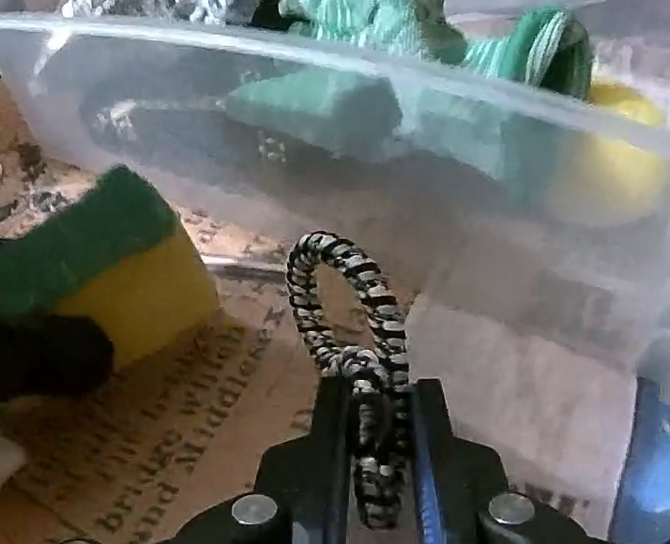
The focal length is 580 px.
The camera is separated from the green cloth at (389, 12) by 138mm.
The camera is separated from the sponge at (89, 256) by 118mm.
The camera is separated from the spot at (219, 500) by 123mm.
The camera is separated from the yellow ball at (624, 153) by 88mm.
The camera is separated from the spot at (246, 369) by 147mm.
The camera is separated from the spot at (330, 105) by 118mm.
